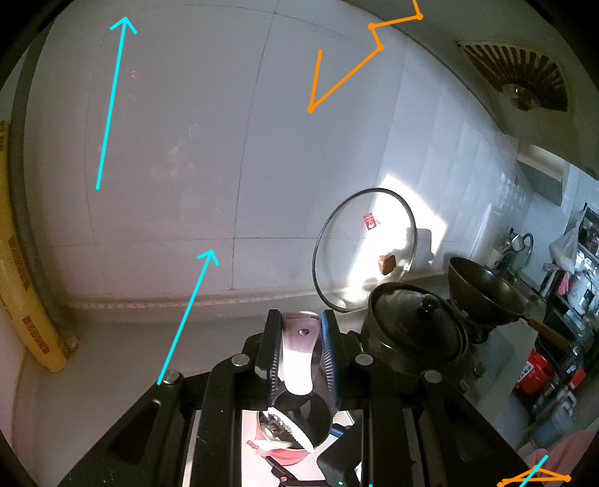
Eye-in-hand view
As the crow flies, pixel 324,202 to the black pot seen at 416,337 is 0.31 meters.
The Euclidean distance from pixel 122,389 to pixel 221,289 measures 0.31 meters.
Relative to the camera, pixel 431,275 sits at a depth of 0.81 meters.
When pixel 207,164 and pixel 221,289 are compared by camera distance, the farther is pixel 221,289.
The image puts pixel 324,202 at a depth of 0.47 meters.
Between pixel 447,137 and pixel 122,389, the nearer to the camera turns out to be pixel 122,389.
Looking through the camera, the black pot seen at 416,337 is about 0.32 meters away.
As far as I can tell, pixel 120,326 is 0.39 meters from the camera.
